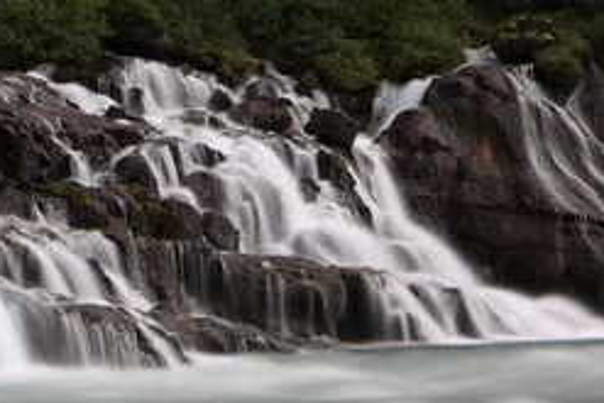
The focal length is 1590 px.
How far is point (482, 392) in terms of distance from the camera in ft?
61.0

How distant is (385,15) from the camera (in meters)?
43.6

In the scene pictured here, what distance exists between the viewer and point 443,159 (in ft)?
115

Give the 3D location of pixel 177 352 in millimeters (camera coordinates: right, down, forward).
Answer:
(-1687, 2054, 21394)

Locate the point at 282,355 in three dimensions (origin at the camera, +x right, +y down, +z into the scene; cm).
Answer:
(-28, 223, 2293)

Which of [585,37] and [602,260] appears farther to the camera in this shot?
[585,37]

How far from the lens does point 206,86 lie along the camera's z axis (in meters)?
37.9

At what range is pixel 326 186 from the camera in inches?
1285

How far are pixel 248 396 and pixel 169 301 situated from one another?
26.8ft

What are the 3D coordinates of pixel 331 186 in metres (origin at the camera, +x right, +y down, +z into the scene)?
(0.59, -0.30, 32.70)

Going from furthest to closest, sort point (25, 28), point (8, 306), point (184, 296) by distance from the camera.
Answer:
point (25, 28)
point (184, 296)
point (8, 306)

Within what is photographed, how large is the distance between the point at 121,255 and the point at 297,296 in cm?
318

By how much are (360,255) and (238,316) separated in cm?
603

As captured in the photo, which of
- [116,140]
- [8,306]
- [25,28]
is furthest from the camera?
[25,28]

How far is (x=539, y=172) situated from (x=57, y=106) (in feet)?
35.9

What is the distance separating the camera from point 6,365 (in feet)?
67.7

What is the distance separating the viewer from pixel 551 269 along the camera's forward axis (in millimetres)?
33655

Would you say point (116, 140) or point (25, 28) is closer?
point (116, 140)

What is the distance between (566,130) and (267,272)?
1372 centimetres

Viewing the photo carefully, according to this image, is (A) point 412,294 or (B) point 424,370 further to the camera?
(A) point 412,294

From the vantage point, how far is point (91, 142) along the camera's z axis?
30.3m

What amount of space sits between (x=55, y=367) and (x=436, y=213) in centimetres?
1525

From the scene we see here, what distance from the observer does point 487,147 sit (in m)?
35.9
